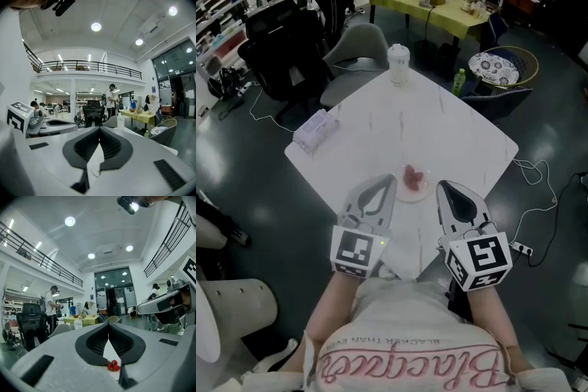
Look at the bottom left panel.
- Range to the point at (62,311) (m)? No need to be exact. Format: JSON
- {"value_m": 6.7}
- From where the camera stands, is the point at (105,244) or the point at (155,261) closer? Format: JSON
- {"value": "point at (155,261)"}
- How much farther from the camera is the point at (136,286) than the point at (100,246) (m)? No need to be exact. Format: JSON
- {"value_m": 0.7}
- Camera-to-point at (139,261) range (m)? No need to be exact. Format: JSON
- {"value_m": 4.6}
